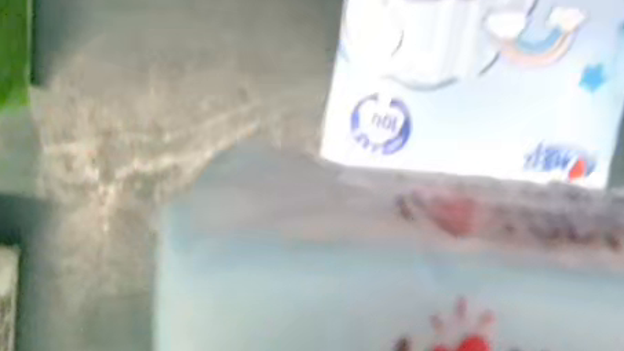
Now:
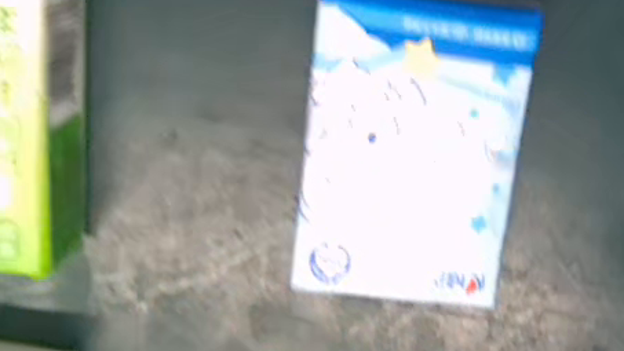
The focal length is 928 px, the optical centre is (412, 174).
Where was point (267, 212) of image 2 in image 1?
[286, 66]
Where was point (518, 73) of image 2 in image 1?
out of view
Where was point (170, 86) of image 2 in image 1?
out of view
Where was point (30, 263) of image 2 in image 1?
out of view
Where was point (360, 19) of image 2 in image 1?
out of view
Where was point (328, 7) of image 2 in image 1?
out of view
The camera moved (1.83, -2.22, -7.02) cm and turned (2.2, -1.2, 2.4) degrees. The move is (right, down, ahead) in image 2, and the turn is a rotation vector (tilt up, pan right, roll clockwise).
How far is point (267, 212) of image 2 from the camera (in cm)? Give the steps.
Same point in image 1: (286, 66)
Lens distortion: small, but non-square pixels can throw off triangulation
Depth by eye: about 25.8 cm
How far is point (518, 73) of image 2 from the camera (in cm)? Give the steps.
Same point in image 1: out of view, so can't triangulate
Depth by eye: about 22.3 cm
